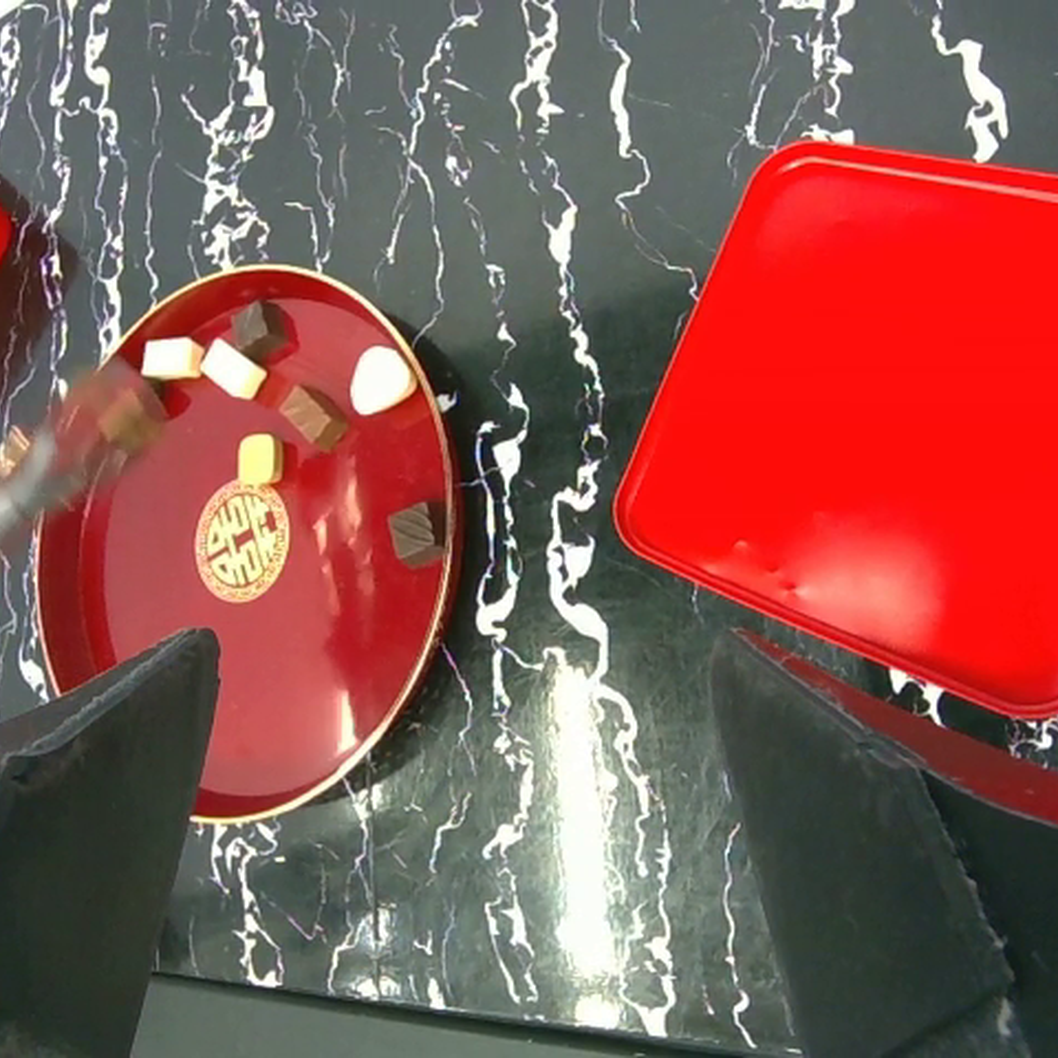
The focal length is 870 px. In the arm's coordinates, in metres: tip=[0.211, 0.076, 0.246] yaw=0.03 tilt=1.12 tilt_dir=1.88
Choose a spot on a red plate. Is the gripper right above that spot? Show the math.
Red plate: at (904, 441)
Spot straight below the gripper: (749, 671)
Gap right in the image ≈ 0.065 m
Gap up in the image ≈ 0.087 m
Image right, in the arm's axes = (cos(yaw), sin(yaw)) = (cos(0.03), sin(0.03)) = (1.000, 0.030)
Image up, in the arm's axes = (-sin(yaw), cos(yaw)) = (-0.030, 1.000)
Move = gap right · image right + gap up · image up = 0.065 · (1.000, 0.030) + 0.087 · (-0.030, 1.000) = (0.062, 0.089) m
New position = tip + move = (0.211, 0.076) + (0.062, 0.089) = (0.273, 0.165) m
Distance to move = √(0.062² + 0.089²) = 0.108 m
Lined up (within 0.02 m)? 0.108 ≥ 0.02, so no
